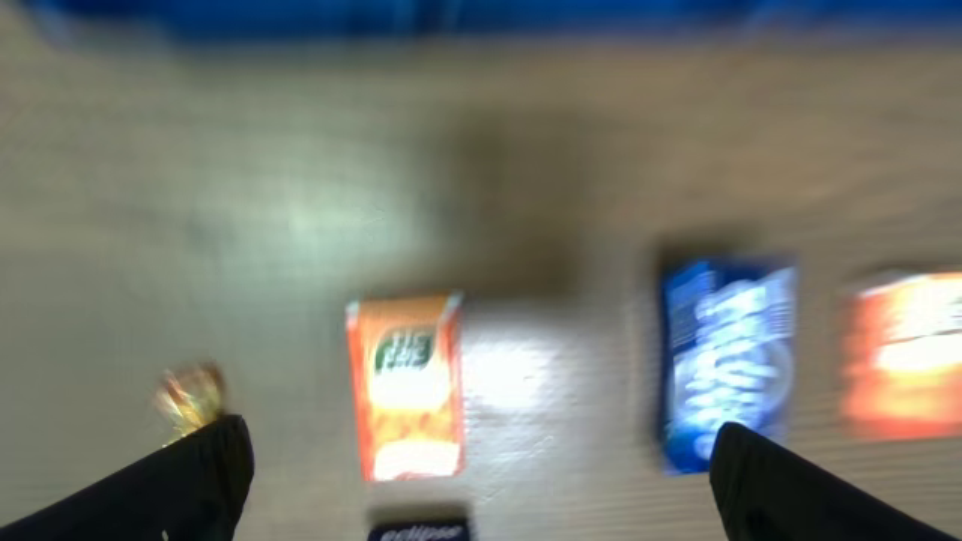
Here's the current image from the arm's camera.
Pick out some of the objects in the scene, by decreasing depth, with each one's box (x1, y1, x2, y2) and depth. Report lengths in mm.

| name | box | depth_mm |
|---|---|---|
| orange snack packet | [843, 272, 962, 440] | 196 |
| gold wrapped candy | [155, 361, 224, 442] | 176 |
| orange snack packet | [347, 295, 464, 481] | 172 |
| blue snack packet | [658, 258, 795, 475] | 162 |

